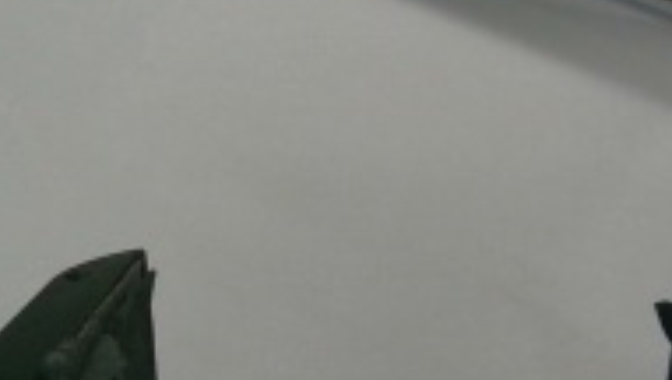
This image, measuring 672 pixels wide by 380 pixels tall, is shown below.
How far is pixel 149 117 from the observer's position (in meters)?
0.23

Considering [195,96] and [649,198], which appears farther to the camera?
[195,96]

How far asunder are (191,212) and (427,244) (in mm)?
62

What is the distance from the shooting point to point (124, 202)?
204mm

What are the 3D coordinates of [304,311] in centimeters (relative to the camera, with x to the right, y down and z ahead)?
(-0.8, 2.9, 18.2)

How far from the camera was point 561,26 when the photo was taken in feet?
0.83

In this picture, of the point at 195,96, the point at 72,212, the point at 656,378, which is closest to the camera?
the point at 656,378

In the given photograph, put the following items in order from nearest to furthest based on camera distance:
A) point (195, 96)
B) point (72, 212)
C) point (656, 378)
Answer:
point (656, 378), point (72, 212), point (195, 96)

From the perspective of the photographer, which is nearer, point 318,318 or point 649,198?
point 318,318

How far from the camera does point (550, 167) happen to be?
0.698ft

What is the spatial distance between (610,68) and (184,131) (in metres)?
0.13

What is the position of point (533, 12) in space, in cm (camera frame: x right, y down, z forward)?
(6.5, -5.8, 25.8)

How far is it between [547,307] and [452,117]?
0.221 feet

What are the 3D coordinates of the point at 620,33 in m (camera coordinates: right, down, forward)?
(0.092, -0.050, 0.251)

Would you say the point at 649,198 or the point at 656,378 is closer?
the point at 656,378

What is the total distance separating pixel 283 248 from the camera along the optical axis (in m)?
0.19

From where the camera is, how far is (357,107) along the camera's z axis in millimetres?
228

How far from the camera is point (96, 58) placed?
0.24 m

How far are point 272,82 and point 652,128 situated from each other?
0.369ft

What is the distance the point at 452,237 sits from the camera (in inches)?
7.75

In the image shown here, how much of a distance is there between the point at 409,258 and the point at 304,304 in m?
0.03

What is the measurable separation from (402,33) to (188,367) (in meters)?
0.13

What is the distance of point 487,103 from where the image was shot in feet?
0.75
